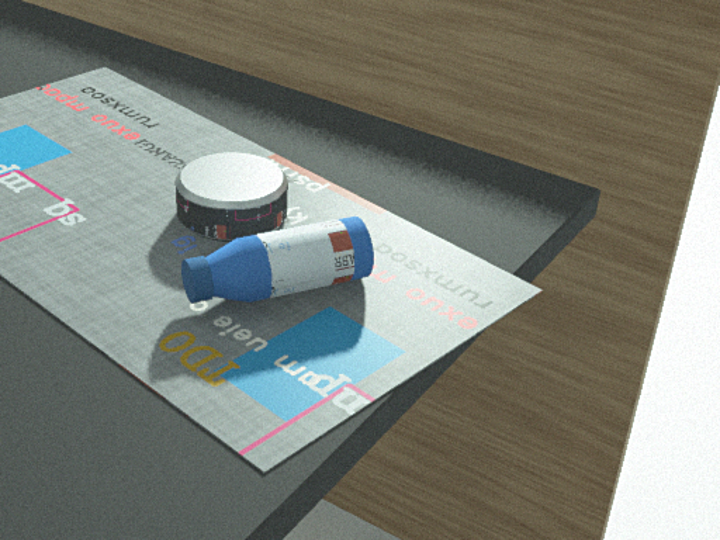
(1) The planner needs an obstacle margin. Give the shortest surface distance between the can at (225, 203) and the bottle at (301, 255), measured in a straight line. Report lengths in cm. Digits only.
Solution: 4.2
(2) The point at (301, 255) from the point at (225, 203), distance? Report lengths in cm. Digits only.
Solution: 9.1
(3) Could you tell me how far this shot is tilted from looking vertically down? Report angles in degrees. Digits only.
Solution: 57
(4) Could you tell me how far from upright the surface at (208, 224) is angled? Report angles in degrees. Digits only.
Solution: 0
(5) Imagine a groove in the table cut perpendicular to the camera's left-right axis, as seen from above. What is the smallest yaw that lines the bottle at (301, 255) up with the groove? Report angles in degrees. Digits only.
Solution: 63
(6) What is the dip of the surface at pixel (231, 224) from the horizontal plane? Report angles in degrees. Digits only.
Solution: 90
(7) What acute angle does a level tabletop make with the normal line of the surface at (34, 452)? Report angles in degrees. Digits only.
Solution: 90
